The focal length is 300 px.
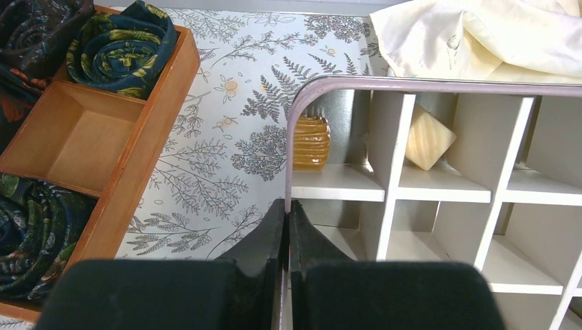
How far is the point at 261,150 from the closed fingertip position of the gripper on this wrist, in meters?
0.154

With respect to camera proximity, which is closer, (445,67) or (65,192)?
(65,192)

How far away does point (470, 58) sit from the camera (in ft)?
1.001

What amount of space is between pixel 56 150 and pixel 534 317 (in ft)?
1.231

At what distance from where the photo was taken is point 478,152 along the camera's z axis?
0.446ft

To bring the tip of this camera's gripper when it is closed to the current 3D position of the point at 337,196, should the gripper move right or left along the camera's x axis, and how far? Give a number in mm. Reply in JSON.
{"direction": "right", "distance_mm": 21}

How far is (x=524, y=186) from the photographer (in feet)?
0.428

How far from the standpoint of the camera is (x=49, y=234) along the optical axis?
0.195 meters

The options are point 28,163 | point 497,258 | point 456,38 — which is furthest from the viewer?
point 456,38

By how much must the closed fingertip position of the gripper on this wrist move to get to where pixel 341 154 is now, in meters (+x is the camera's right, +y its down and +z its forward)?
(0.029, -0.026, 0.015)

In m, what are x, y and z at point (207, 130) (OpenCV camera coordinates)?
(-0.086, -0.038, 0.298)

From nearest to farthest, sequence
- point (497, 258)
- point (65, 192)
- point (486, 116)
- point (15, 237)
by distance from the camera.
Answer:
point (486, 116), point (497, 258), point (15, 237), point (65, 192)

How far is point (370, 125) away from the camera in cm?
15.5

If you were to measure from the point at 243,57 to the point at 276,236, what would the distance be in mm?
286

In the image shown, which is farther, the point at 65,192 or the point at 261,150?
the point at 261,150

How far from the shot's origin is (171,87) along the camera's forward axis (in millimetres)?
273

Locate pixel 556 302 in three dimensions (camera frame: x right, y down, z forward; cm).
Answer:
(12.7, 6.4, 14.0)

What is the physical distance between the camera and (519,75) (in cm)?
32.1

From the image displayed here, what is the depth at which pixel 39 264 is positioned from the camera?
192 mm

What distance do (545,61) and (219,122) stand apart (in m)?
0.352

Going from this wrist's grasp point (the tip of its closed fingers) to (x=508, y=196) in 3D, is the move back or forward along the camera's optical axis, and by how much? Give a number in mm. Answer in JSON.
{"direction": "back", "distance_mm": 25}

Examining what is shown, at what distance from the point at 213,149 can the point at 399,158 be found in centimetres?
21.1

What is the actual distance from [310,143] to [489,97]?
3.22 inches

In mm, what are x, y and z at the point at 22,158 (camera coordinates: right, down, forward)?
(-220, -8, 237)

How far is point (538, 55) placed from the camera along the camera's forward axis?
12.20 inches

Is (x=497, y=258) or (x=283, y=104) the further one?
(x=283, y=104)

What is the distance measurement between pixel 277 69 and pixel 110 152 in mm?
191
